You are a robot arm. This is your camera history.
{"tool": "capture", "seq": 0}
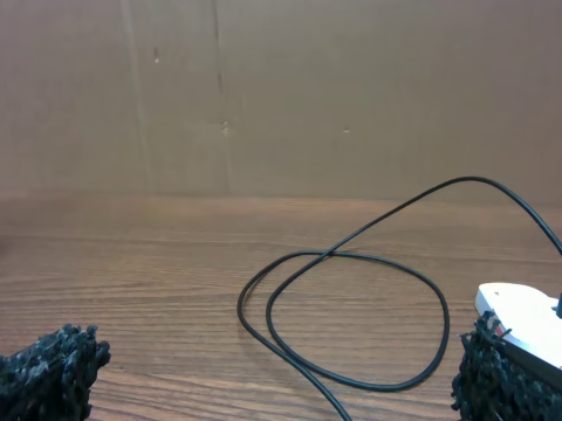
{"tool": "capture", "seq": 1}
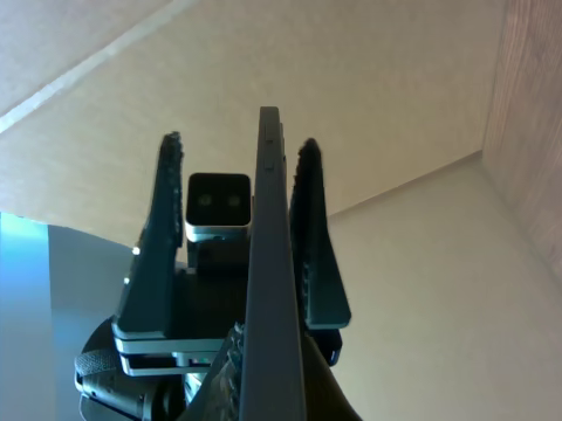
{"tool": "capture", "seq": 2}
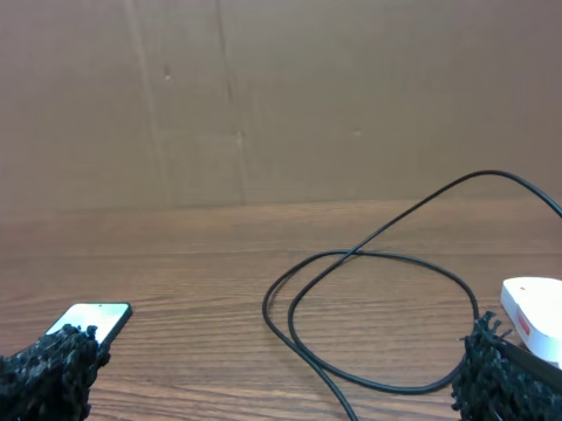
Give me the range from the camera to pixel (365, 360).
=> about 327 mm
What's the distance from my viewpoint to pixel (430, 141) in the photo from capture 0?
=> about 579 mm
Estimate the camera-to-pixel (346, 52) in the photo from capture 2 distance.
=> about 542 mm
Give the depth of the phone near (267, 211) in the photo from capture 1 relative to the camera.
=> about 101 mm
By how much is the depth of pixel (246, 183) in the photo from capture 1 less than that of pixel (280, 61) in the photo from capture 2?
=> 304 mm
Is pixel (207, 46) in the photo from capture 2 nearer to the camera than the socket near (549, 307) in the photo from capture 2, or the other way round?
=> the socket near (549, 307) in the photo from capture 2
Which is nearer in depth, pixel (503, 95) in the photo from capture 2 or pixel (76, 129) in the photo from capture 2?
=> pixel (503, 95) in the photo from capture 2
